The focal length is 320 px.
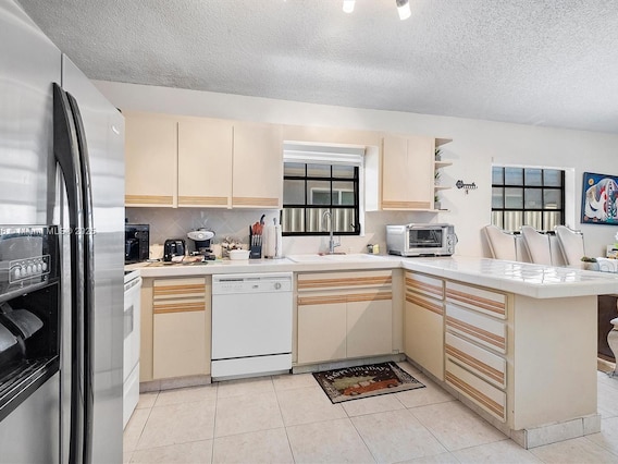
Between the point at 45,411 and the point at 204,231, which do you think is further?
the point at 204,231

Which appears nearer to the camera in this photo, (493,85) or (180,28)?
(180,28)

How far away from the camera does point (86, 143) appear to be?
0.83m

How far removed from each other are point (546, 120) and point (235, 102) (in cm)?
377

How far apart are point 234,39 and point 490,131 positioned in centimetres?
321

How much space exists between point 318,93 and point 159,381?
9.50ft

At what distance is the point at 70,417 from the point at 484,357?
2100 millimetres

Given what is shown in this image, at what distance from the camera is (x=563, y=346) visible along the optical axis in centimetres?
189

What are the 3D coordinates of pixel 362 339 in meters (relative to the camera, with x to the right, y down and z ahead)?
(0.47, 0.93, 2.79)

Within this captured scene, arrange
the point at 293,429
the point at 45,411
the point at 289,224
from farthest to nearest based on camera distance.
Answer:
1. the point at 289,224
2. the point at 293,429
3. the point at 45,411

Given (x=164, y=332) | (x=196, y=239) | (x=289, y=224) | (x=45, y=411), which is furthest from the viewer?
(x=289, y=224)

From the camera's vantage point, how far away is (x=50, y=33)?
2250mm

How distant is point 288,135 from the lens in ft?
9.82

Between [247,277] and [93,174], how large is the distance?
1.66 metres

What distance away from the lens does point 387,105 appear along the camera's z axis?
3.48 meters

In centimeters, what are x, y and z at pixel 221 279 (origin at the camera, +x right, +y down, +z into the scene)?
(-67, 36, 244)

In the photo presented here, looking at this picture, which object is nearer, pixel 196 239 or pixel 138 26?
pixel 138 26

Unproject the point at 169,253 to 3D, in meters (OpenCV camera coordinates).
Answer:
(-1.19, 0.18, 2.70)

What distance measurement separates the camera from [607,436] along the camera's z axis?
1.92 m

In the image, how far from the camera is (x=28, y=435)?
66 centimetres

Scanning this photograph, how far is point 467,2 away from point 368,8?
2.13 feet

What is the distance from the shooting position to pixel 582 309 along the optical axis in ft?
6.30

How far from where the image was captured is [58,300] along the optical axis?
712 millimetres
